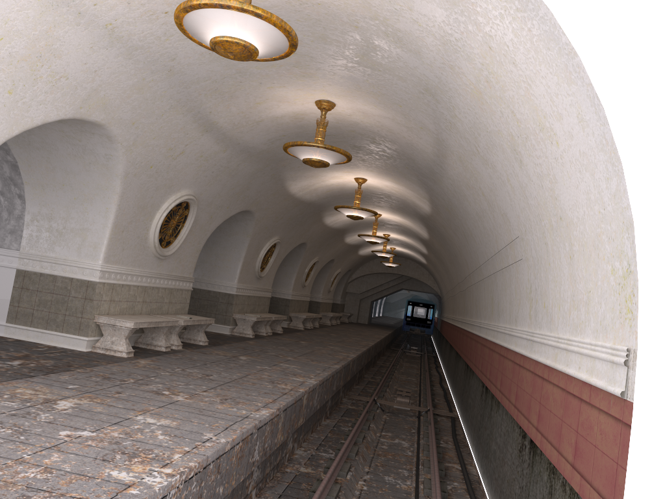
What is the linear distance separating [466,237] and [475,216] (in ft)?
6.90

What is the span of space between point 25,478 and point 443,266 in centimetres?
1806

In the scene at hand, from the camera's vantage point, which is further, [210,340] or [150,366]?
[210,340]

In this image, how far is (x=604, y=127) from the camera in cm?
309

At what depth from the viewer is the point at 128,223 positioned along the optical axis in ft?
27.9

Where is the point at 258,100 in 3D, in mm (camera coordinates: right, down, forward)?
(-1043, -2109, 8151)

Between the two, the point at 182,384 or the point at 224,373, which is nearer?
the point at 182,384

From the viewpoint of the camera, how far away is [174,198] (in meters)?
9.32

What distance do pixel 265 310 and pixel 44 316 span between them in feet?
29.6

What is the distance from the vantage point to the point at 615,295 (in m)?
3.25

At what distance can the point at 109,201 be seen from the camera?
801 centimetres

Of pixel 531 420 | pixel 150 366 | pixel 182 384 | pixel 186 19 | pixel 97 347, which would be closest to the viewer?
pixel 186 19

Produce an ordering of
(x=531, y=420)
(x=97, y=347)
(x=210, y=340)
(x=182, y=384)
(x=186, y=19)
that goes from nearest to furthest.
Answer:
(x=186, y=19)
(x=531, y=420)
(x=182, y=384)
(x=97, y=347)
(x=210, y=340)

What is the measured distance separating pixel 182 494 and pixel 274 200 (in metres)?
9.78

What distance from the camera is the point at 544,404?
187 inches

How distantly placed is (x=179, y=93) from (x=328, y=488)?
5097 millimetres

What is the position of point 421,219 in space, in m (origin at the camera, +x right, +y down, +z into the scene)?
(2.39, -0.79, 15.39)

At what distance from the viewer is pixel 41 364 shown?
659 centimetres

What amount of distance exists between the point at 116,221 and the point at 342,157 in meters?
3.33

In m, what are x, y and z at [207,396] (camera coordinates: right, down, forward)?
(-1.35, 1.58, 6.23)

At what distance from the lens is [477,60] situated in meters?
4.59

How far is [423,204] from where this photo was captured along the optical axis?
12947mm
